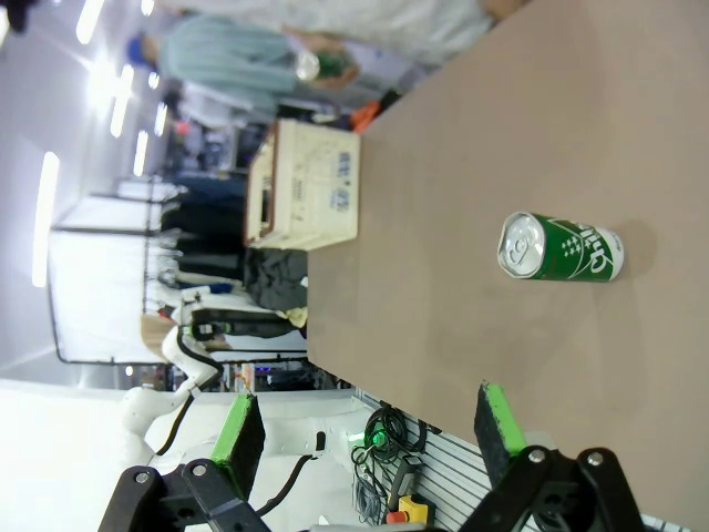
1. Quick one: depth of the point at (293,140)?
about 83.9 cm
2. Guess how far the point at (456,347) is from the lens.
about 57.6 cm
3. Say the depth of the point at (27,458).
about 121.9 cm
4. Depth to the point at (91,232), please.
about 194.1 cm
